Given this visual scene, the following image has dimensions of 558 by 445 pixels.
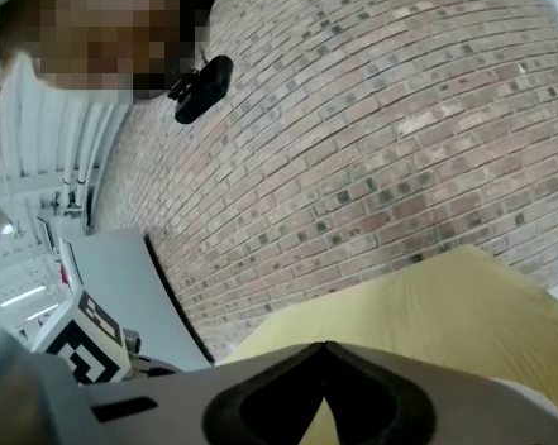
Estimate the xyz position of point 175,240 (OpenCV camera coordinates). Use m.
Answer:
(-0.655, 0.101, 1.177)

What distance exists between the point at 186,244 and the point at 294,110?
35.93 inches

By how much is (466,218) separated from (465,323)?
478 mm

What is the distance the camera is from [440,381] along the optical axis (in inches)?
1.58

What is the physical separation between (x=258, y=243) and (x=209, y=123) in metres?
0.622

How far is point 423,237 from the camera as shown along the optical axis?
1.625ft

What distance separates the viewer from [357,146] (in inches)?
22.64

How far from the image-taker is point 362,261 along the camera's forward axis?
0.611 metres

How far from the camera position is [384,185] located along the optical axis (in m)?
0.546

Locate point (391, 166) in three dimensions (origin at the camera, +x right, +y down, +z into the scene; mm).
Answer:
(343, -189, 527)

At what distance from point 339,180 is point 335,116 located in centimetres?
21.9

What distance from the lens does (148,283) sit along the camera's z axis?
119.6 cm

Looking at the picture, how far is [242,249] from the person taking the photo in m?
0.889

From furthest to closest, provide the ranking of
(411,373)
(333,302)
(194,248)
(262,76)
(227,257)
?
(194,248) → (227,257) → (262,76) → (333,302) → (411,373)

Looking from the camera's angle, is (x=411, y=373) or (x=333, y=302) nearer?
(x=411, y=373)

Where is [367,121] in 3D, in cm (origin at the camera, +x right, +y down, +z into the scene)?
(26.9, -33.6, 54.7)

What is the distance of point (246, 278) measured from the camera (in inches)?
35.76

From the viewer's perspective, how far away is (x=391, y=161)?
52.5cm

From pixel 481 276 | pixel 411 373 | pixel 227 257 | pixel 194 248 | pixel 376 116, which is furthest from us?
pixel 194 248

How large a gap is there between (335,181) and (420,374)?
0.629 metres

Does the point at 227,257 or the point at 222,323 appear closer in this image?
the point at 227,257

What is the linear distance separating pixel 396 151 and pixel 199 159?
2.891 feet

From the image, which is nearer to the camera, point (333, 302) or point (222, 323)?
point (333, 302)
